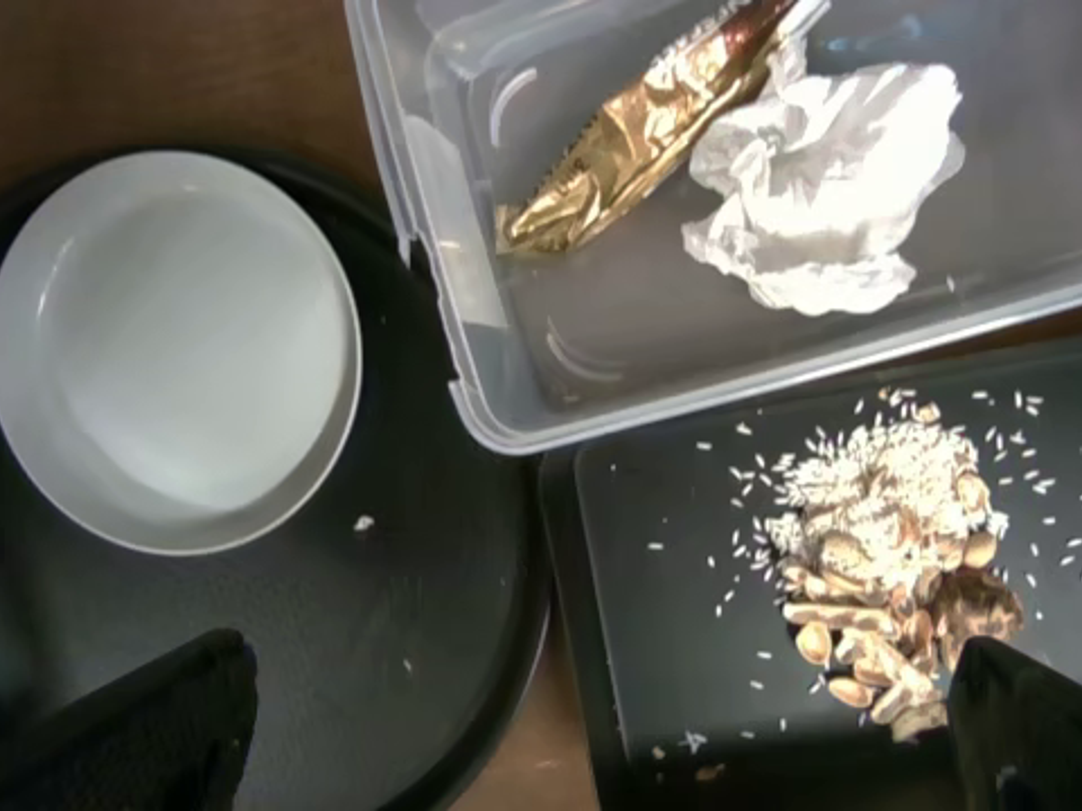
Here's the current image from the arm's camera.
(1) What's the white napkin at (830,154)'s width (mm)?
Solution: Close to 93 mm.
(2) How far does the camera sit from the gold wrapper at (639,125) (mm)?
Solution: It's about 308 mm away.
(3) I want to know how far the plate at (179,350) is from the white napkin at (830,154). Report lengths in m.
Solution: They're about 0.311 m apart.
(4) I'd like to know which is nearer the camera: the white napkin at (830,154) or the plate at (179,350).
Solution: Should be the white napkin.
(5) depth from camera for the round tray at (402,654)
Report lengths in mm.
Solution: Estimated at 353 mm.
